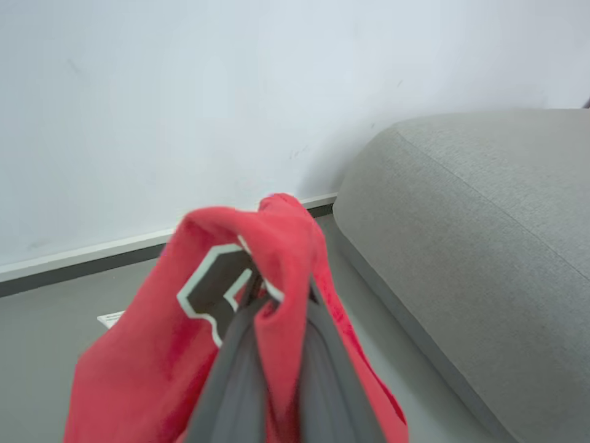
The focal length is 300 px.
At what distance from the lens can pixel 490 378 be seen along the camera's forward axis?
1.406ft

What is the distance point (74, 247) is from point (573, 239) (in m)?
0.746

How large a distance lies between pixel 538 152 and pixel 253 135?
1.536 feet

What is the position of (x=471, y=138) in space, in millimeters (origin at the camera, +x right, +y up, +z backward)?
(284, 134, -504)

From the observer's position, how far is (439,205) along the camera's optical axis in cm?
46.2

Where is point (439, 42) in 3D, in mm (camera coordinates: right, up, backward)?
(300, 372, -648)

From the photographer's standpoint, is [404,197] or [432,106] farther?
[432,106]

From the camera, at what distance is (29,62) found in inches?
12.55

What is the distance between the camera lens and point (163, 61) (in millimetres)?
397

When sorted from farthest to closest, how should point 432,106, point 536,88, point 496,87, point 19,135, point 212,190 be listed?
point 536,88 → point 496,87 → point 432,106 → point 212,190 → point 19,135

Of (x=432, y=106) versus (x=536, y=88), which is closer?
(x=432, y=106)

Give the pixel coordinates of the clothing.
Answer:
(169, 320)

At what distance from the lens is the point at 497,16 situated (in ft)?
2.236

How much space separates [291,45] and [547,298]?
0.496 meters

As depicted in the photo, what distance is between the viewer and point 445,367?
521 mm

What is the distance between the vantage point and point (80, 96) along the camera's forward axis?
36.9cm

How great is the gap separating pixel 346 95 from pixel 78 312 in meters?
0.645

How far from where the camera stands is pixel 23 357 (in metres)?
0.420
